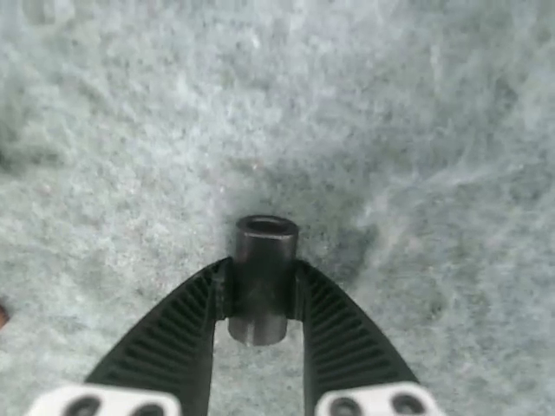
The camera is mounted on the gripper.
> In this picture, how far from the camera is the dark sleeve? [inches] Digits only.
4.3
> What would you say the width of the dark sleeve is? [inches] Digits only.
0.6
